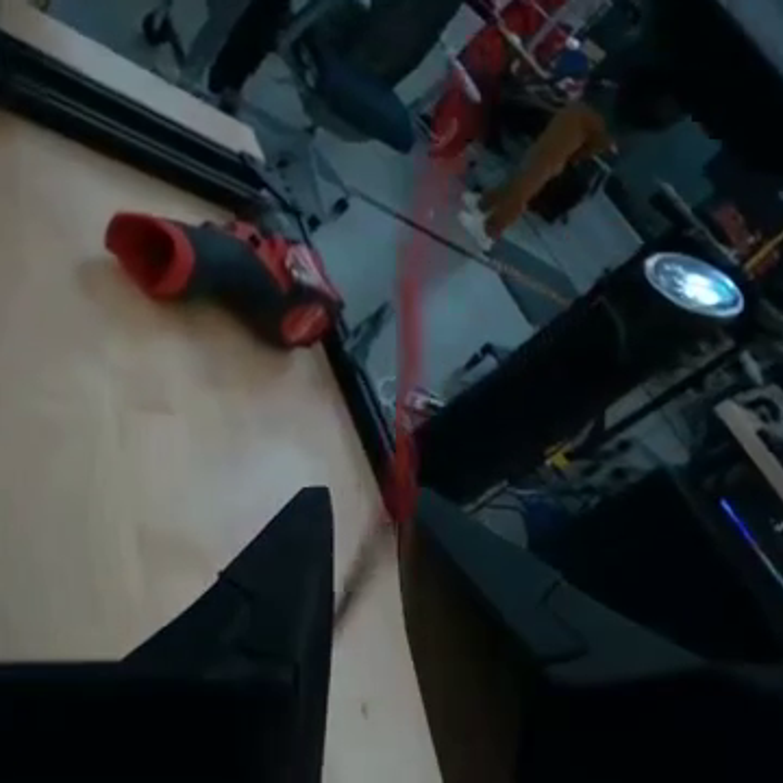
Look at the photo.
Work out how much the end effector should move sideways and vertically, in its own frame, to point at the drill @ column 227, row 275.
left by 0.061 m, down by 0.040 m
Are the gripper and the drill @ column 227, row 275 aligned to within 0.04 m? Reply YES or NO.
NO
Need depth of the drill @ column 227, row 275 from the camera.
0.494 m
